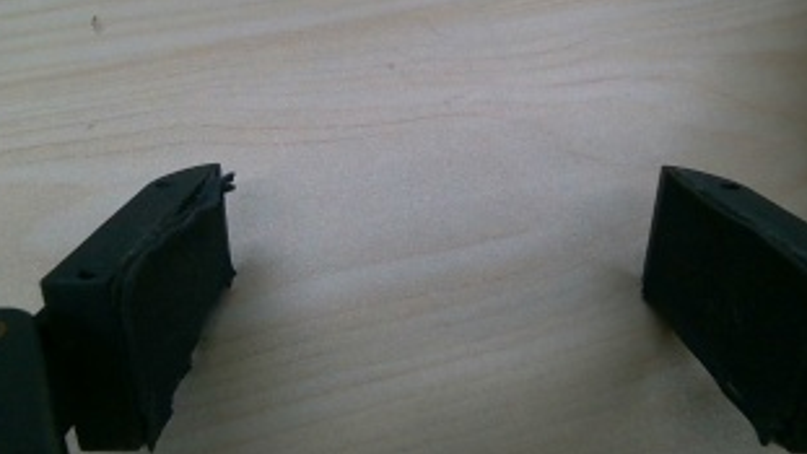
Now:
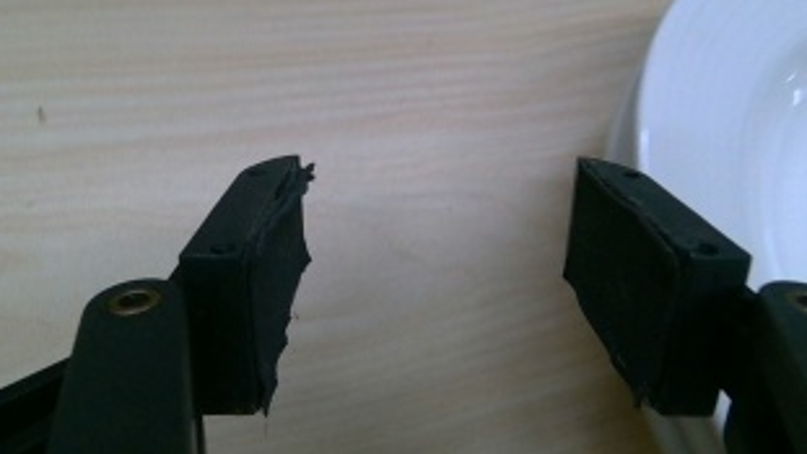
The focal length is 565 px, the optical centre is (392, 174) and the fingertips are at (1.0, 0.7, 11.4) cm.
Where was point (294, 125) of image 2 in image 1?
[406, 12]
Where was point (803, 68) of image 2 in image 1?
out of view
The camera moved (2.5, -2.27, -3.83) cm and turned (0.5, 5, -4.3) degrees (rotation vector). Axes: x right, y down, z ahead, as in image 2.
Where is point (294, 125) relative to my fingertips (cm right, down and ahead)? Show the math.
Match in image 1: (406, 12)
Lens distortion: small
With the camera's turn undone = (406, 12) rotated by (-0.5, -5, 4.3) degrees = (369, 17)
Disparity in y = 17 - 125 = -108 px
Pixels from centre = 17 - 174 = -157 px
Depth = (focal length × move down - pixels from centre × move ahead) / disparity = (565 × (-2.27) - (-157) × (-3.83)) / (-108) = (-1282.55 - 601.31) / (-108) = -1883.86 / (-108) = 17.4 cm
Right of the camera = (x - centre x) × depth / focal length = (294 - 392) × 17.4 / 565 = -3.0 cm
Down from the camera = (y - centre y) × depth / focal length = (125 - 174) × 17.4 / 565 = -1.5 cm
From the fingertips = (right, down, depth) - fingertips = (-3.0, -1.5, 17.4) - (1.0, 0.7, 11.4) = (-4.0, -2.2, 6.0) cm
If I closed now, would that point be between the fingertips? no
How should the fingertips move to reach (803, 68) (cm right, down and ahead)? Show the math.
Match in image 1: out of view, so can't triangulate
Depth ≈ 16.2 cm
Right of the camera = (x - centre x) × depth / focal length = (803 - 392) × 16.2 / 565 = 11.8 cm
Down from the camera = (y - centre y) × depth / focal length = (68 - 174) × 16.2 / 565 = -3.0 cm
From the fingertips = (right, down, depth) - fingertips = (11.8, -3.0, 16.2) - (1.0, 0.7, 11.4) = (10.8, -3.7, 4.8) cm
If I closed now, would that point be between the fingertips? no
